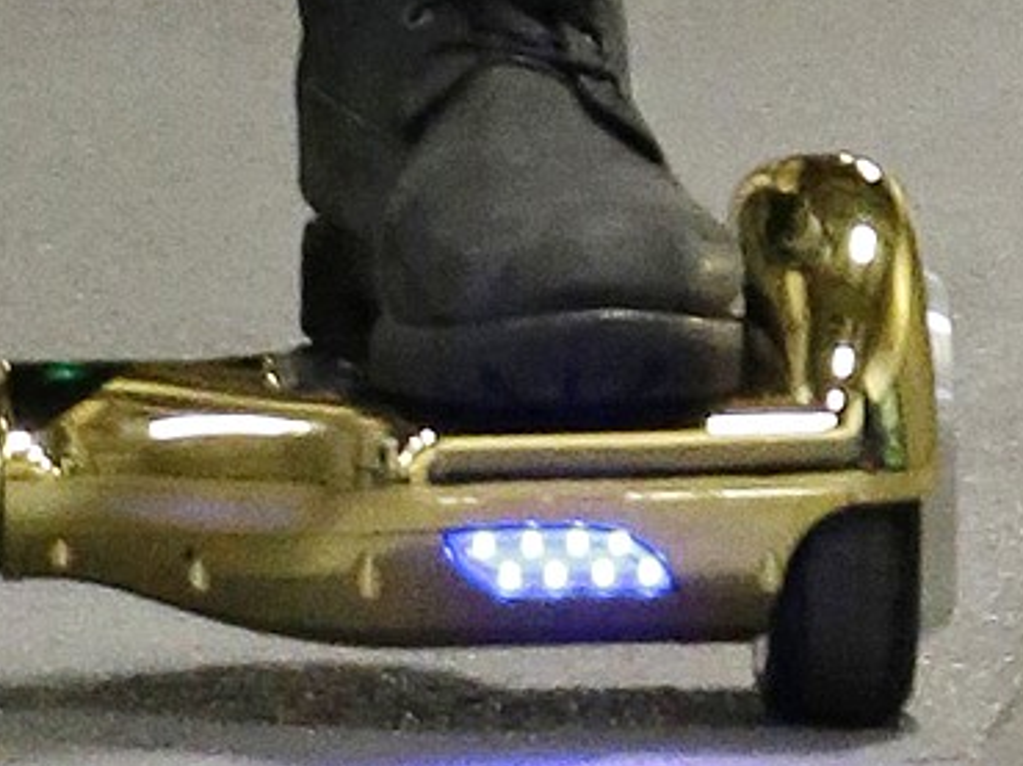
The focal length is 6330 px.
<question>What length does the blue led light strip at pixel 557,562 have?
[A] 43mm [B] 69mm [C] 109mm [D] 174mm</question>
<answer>B</answer>
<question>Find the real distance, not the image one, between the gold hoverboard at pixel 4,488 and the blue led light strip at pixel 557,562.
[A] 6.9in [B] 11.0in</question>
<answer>A</answer>
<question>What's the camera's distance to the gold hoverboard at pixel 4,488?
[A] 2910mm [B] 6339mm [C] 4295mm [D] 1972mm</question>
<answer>D</answer>
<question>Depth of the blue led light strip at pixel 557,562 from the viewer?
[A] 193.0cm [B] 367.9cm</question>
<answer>A</answer>
